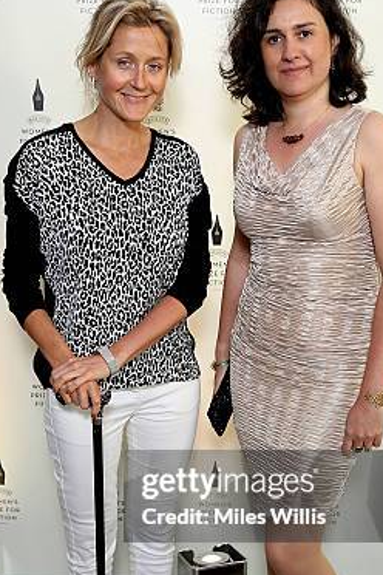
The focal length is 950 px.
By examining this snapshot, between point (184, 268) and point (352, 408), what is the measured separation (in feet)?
1.45

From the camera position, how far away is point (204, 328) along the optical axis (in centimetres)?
254

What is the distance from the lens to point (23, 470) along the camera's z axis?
8.61 ft

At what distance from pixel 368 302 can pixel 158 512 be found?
2.11 ft

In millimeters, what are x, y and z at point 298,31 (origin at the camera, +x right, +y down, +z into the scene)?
(199, -472, 1794)

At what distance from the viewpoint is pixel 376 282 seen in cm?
182

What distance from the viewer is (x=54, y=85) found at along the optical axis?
7.91ft

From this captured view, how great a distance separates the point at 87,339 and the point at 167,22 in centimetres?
62

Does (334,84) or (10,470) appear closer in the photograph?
(334,84)

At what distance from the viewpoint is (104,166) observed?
6.07ft

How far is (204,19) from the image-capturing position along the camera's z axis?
2.38 m

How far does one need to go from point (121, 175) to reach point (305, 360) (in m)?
0.50

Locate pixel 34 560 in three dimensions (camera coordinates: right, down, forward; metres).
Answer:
(-0.45, 0.77, 2.68)

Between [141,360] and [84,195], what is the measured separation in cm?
34

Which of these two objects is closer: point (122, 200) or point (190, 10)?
point (122, 200)

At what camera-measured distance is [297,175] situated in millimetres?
1786

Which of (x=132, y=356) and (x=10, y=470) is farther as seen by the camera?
(x=10, y=470)

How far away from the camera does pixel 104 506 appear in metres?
1.92

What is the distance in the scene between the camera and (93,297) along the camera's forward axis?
1.86 metres

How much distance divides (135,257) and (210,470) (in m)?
0.98

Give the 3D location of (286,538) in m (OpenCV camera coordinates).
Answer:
(0.20, 0.52, 1.94)
